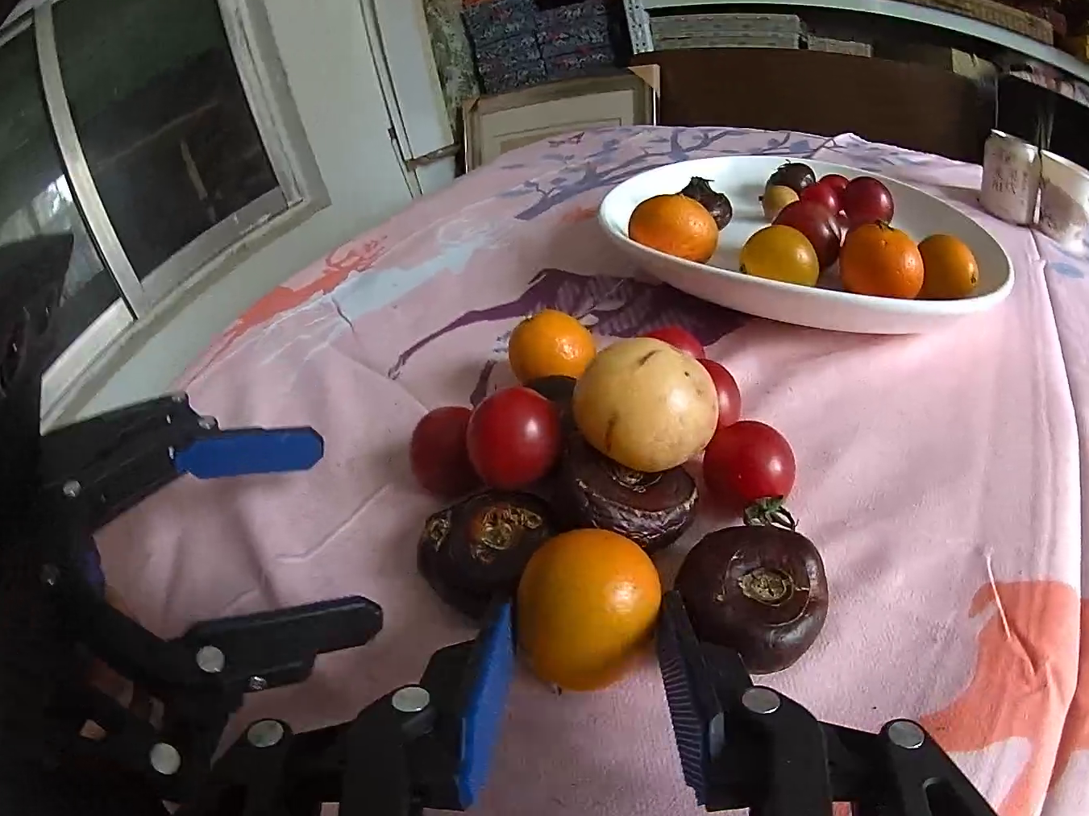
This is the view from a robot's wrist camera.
### Please report the distance between the lens and the orange @ 589,608. (in inches) Leave out the unit.
4.2

### Check whether the width of the orange @ 589,608 is under 0.6 in. Answer yes or no.
no

### Distance, the white oval dish @ 807,308 to the orange @ 589,608, in inches? Leave out the unit.
6.0

### In this picture, how far from the camera is the white oval dish @ 807,308, in inches? Leave out the unit.
7.1

